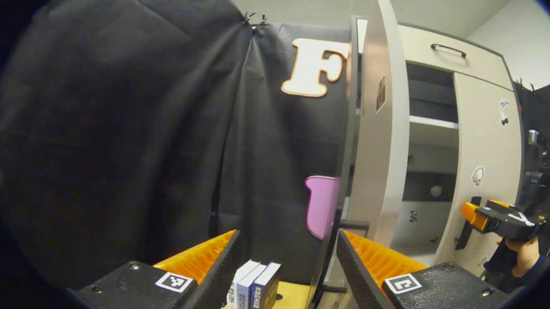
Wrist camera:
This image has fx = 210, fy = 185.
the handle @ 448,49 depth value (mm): 306
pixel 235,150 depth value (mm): 680
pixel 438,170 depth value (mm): 526
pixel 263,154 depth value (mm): 707
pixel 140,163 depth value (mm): 389
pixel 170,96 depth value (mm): 421
